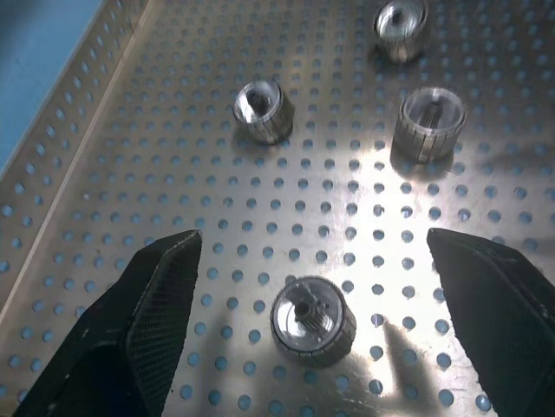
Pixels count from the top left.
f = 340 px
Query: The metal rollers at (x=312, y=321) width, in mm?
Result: Something like 37 millimeters.
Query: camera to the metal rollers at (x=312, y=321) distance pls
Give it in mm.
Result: About 156 millimeters from the camera.
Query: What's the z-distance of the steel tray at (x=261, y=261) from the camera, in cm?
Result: 18.3 centimeters or so.
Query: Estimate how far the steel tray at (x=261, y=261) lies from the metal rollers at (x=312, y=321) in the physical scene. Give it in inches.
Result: Somewhere around 1.7 inches.
